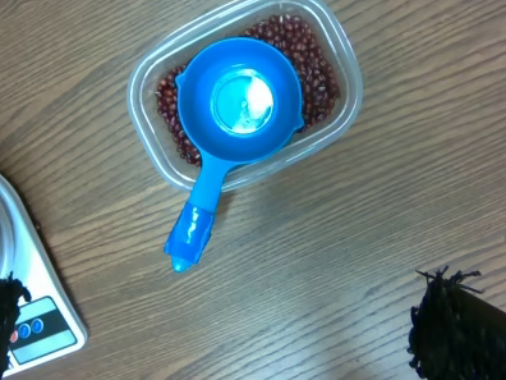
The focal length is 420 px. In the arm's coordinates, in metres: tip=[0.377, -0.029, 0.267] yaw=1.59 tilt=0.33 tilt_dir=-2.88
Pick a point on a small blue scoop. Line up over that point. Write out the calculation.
Small blue scoop: at (238, 83)
Going straight down, the gripper lands at: (245, 166)
Gap right in the image ≈ -0.007 m
Gap up in the image ≈ 0.058 m
Image right, in the arm's axes = (cos(yaw), sin(yaw)) = (cos(1.59), sin(1.59)) = (-0.019, 1.000)
Image up, in the arm's axes = (-sin(yaw), cos(yaw)) = (-1.000, -0.019)
Move = gap right × image right + gap up × image up = -0.007 × (-0.019, 1.000) + 0.058 × (-1.000, -0.019) = (-0.058, -0.008) m
Target = tip + move = (0.377, -0.029) + (-0.058, -0.008) = (0.319, -0.037) m
Length of the move = √((-0.058)² + (-0.008)²) = 0.059 m
Lined up before moving (within 0.02 m)? 0.059 ≥ 0.02, so no
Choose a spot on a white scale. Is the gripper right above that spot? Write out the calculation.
White scale: at (50, 335)
Going straight down, the gripper lands at: (245, 166)
Gap right in the image ≈ -0.182 m
Gap up in the image ≈ -0.176 m
Image right, in the arm's axes = (cos(yaw), sin(yaw)) = (cos(1.59), sin(1.59)) = (-0.019, 1.000)
Image up, in the arm's axes = (-sin(yaw), cos(yaw)) = (-1.000, -0.019)
Move = gap right × image right + gap up × image up = -0.182 × (-0.019, 1.000) + (-0.176) × (-1.000, -0.019) = (0.179, -0.179) m
Target = tip + move = (0.377, -0.029) + (0.179, -0.179) = (0.556, -0.208) m
Length of the move = √(0.179² + (-0.179)²) = 0.253 m
Lined up (within 0.02 m)? 0.253 ≥ 0.02, so no
